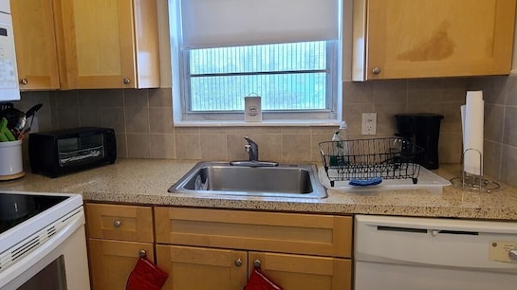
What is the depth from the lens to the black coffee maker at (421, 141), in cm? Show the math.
Opposite edges: (427, 113), (427, 169)
Actual size across the view ≈ 27.7 cm
Apparent size = 169 - 113 = 56 px
Focal length ≈ 330 px
Distance from the camera = focal length * actual size / apparent size = 330 * 27.7 / 56 = 163.2 cm
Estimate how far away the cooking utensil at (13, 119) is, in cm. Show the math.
Opposite edges: (6, 106), (23, 130)
Actual size across the view ≈ 15.4 cm
Apparent size = sqrt((23 - 6)^2 + (130 - 106)^2) = 29 px
Distance from the camera = focal length * actual size / apparent size = 330 * 15.4 / 29 = 175.2 cm
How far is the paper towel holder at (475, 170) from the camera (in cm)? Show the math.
Opposite edges: (451, 184), (499, 184)
Actual size across the view ≈ 19.9 cm
Apparent size = 499 - 451 = 48 px
Distance from the camera = focal length * actual size / apparent size = 330 * 19.9 / 48 = 136.8 cm
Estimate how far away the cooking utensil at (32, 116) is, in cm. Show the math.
Opposite edges: (39, 103), (25, 132)
Actual size across the view ≈ 17.7 cm
Apparent size = sqrt((39 - 25)^2 + (132 - 103)^2) = 32 px
Distance from the camera = focal length * actual size / apparent size = 330 * 17.7 / 32 = 182.5 cm
